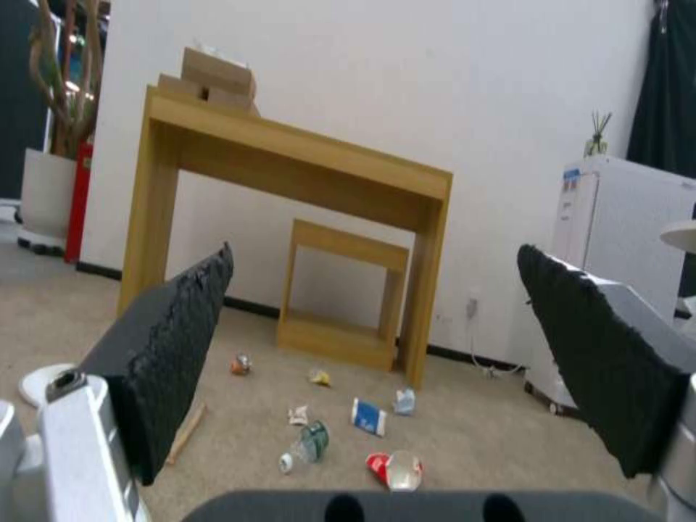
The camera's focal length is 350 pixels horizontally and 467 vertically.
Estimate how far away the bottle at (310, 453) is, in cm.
92.2
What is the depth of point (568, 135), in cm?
234.9
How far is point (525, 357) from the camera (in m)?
2.389
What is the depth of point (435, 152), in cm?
226.2
